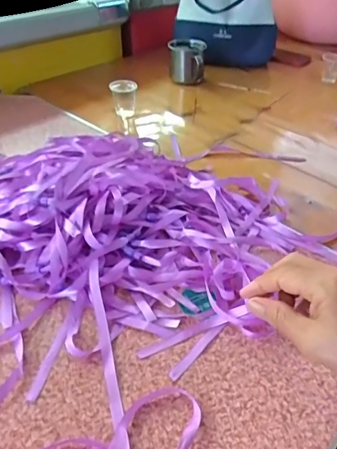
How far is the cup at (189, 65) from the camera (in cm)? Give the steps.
Edge pixels: (186, 39), (186, 85)
True size ≈ 10.3 cm
Apparent size = 85 − 39 = 46 px
Focal length ≈ 420 px
Distance = focal length × true size / apparent size = 420 × 10.3 / 46 = 94.0 cm
